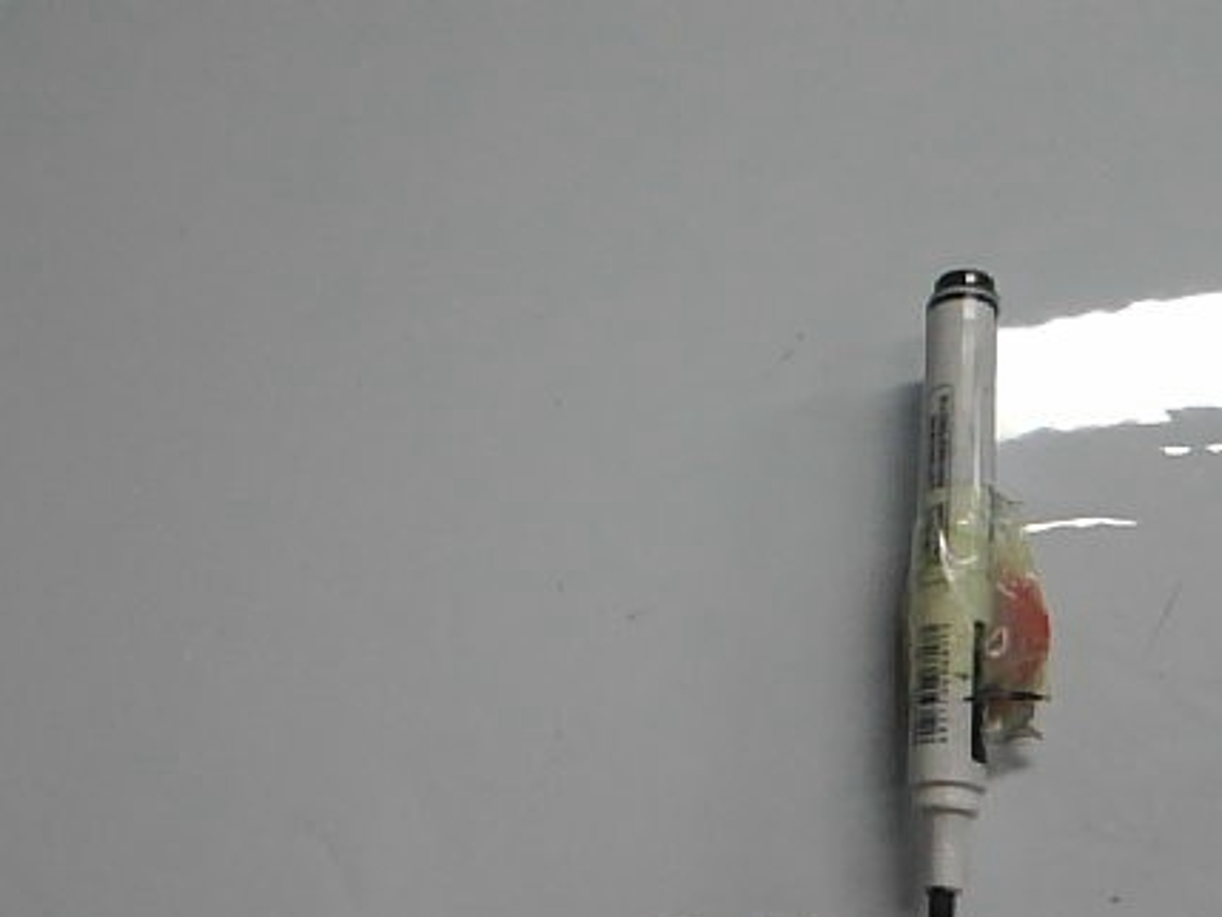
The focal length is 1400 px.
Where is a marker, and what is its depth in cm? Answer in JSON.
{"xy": [949, 548], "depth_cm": 27.6}
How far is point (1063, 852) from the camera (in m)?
0.278
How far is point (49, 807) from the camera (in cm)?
29.9
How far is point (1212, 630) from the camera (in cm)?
29.2
